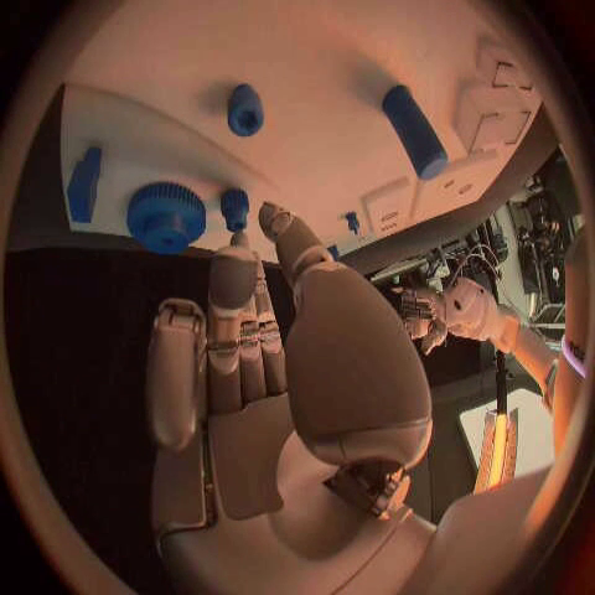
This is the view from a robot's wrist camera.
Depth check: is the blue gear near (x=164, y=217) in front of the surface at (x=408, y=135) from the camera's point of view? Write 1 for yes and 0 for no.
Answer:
0
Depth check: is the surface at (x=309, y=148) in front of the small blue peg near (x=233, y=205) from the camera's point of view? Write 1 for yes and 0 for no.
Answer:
1
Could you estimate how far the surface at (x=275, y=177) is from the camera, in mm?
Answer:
105 mm
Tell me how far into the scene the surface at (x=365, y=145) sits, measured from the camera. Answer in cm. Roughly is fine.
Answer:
9 cm
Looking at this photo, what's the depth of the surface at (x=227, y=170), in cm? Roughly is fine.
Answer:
9 cm
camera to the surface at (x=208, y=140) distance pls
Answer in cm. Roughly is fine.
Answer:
7 cm
